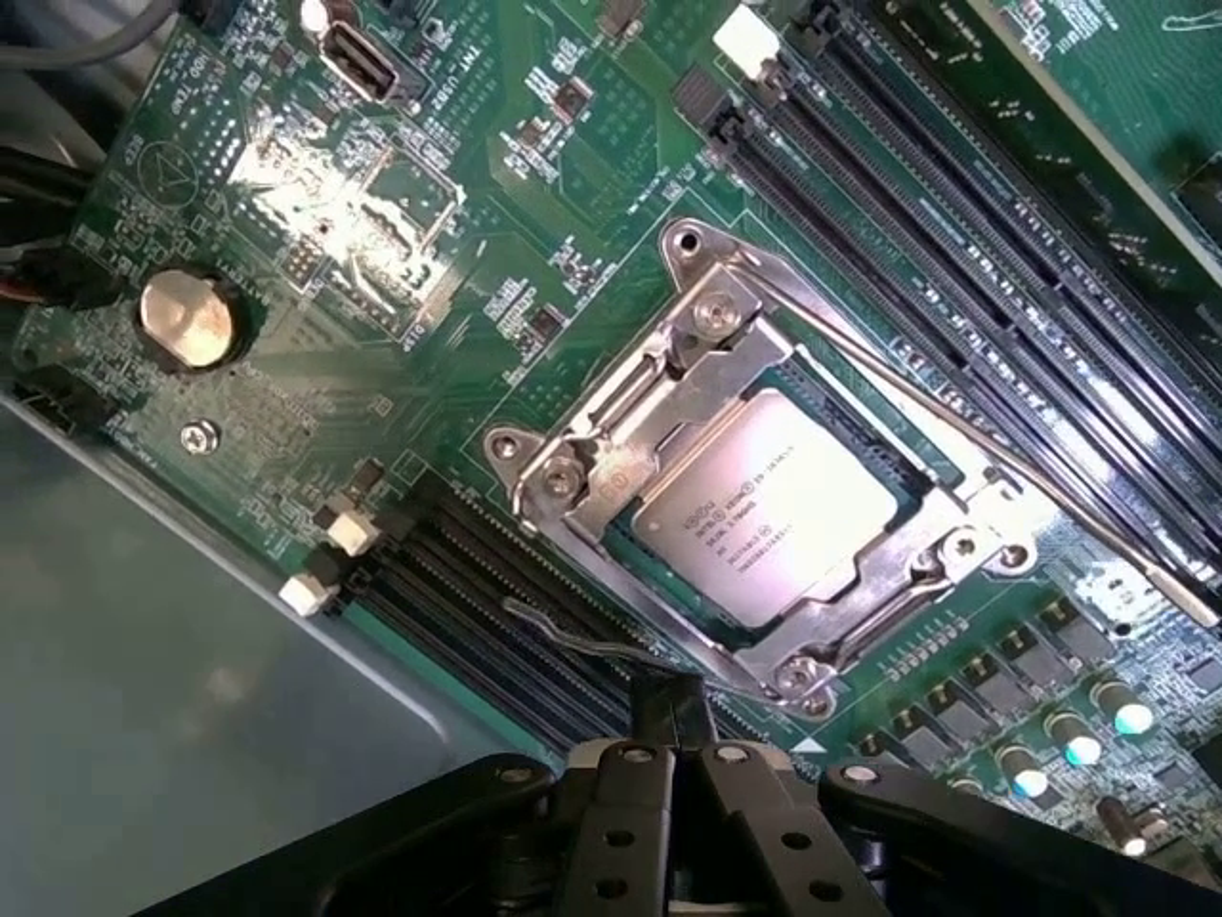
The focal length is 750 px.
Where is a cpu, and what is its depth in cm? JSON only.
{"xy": [764, 526], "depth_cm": 15.5}
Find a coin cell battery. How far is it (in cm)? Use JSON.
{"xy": [191, 314], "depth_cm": 15.3}
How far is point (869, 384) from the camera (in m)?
0.15
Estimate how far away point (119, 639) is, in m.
0.18
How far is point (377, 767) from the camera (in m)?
0.18
